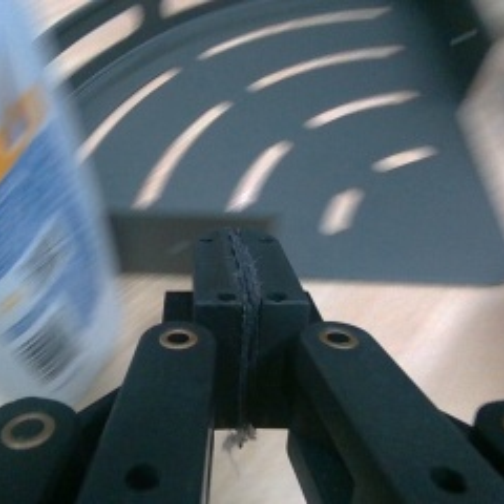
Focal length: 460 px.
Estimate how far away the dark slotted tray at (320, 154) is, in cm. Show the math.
Real size ≈ 17.9 cm
Opposite edges: (89, 141), (463, 141)
Size in the image = 463 − 89 = 374 px
Depth = focal length × real size ÷ size in the image = 460 × 17.9 ÷ 374 = 22.0 cm
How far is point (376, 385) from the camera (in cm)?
6.3
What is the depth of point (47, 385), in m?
0.13
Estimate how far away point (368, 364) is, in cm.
6.7
